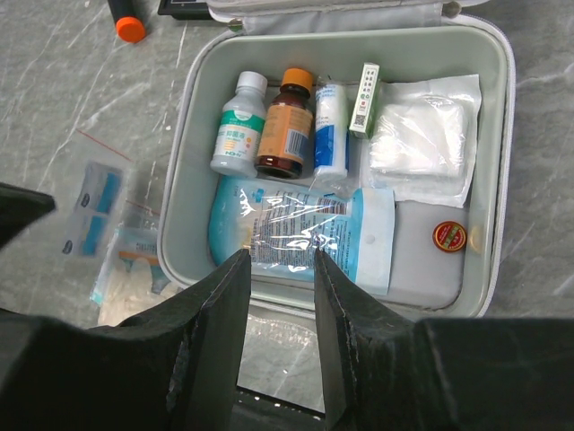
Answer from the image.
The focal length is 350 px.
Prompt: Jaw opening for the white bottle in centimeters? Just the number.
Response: 3.9

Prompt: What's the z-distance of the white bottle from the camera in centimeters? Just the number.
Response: 32.5

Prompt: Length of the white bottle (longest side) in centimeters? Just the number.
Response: 10.1

